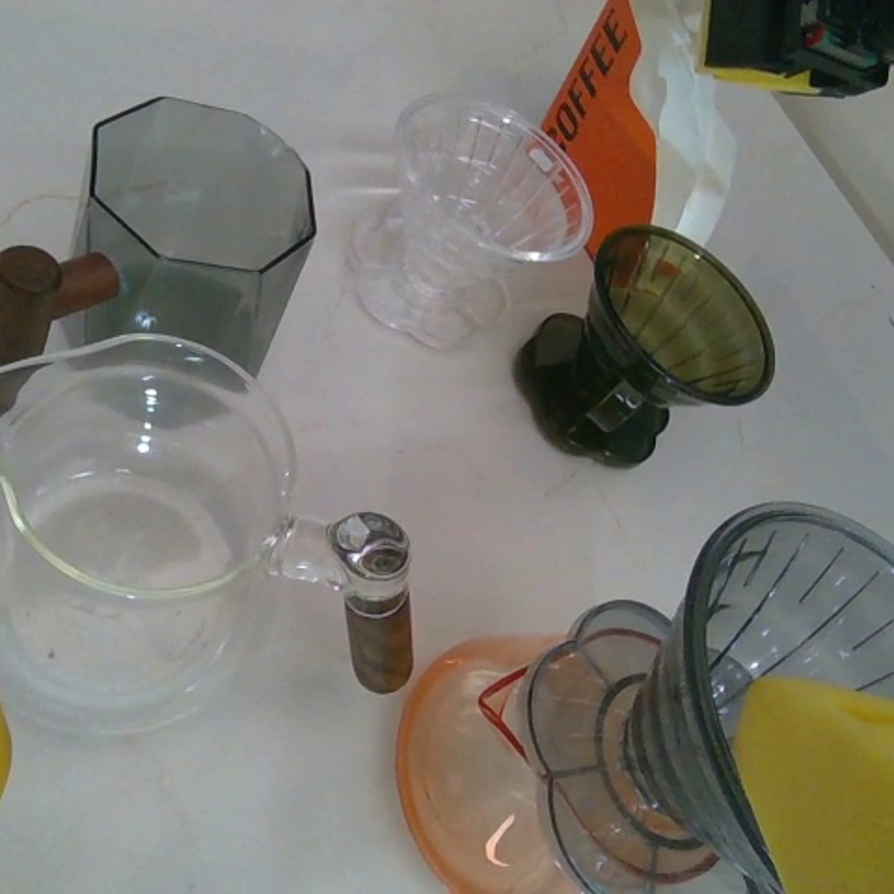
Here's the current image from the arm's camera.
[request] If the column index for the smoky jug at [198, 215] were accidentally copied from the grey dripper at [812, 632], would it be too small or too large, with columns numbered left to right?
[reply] Too large
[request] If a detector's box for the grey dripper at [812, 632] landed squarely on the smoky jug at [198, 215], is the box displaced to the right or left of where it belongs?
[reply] Left
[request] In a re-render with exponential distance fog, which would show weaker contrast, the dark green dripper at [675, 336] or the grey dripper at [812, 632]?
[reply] The dark green dripper
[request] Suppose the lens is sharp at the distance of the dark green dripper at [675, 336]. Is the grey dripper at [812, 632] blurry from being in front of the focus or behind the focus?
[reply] In front of the focus
